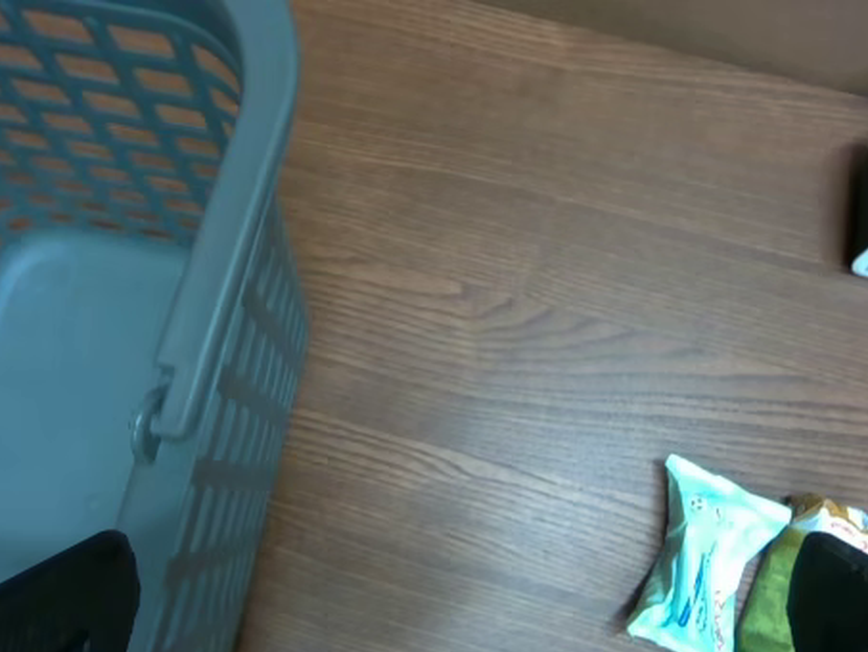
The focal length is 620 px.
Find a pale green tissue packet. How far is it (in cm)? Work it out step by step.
Pixel: (725, 520)
Endpoints: (673, 648), (731, 482)
Span in the image = sqrt((731 - 673)^2 + (648 - 482)^2) = 176 px
Real span: about 11.6 cm
Distance = focal length * real span / span in the image = 620 * 11.6 / 176 = 40.9 cm
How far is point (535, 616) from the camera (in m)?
0.418
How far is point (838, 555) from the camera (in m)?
0.079
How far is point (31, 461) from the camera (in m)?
0.411
